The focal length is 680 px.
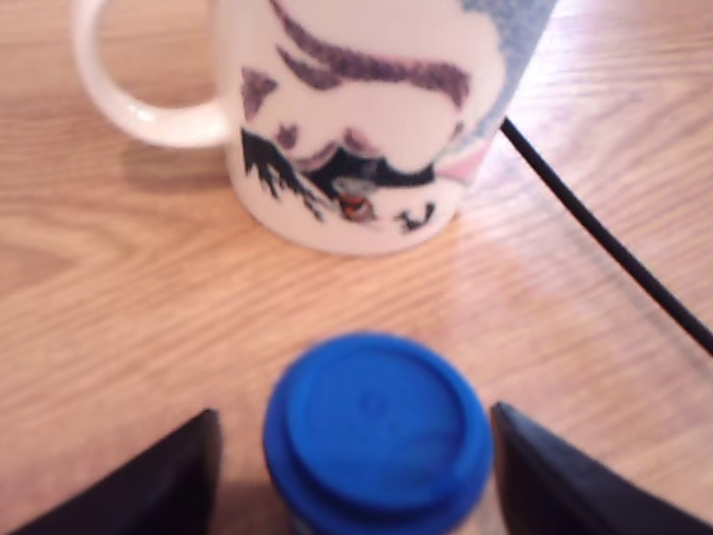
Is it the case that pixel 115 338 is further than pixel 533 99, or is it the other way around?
pixel 533 99

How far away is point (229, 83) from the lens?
0.523ft

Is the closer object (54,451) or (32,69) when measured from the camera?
(54,451)

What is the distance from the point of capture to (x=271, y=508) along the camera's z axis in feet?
0.455

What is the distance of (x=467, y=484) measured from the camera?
0.104 m

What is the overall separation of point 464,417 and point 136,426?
75mm

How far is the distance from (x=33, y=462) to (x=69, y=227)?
0.066 meters

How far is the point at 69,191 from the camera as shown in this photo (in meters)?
0.187

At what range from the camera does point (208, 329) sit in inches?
6.46

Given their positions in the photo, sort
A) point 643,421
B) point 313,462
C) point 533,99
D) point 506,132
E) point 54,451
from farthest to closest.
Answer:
point 533,99, point 506,132, point 643,421, point 54,451, point 313,462

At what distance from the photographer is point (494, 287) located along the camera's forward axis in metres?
0.185

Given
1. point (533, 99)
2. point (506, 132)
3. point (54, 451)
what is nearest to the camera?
point (54, 451)

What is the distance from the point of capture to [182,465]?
0.108 m

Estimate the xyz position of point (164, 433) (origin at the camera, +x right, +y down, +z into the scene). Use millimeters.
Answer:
(-41, 36, 146)

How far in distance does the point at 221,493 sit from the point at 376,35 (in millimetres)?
97

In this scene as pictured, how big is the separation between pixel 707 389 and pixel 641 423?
2.2 centimetres

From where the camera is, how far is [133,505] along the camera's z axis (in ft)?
0.301

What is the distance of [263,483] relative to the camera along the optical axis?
142 millimetres

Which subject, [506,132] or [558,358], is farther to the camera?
[506,132]

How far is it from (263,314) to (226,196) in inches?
1.70

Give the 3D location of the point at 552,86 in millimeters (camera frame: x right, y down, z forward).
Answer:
(71, -66, 252)

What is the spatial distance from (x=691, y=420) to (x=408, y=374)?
91 mm

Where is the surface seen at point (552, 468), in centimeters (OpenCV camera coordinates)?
(2.9, 3.0, 10.3)
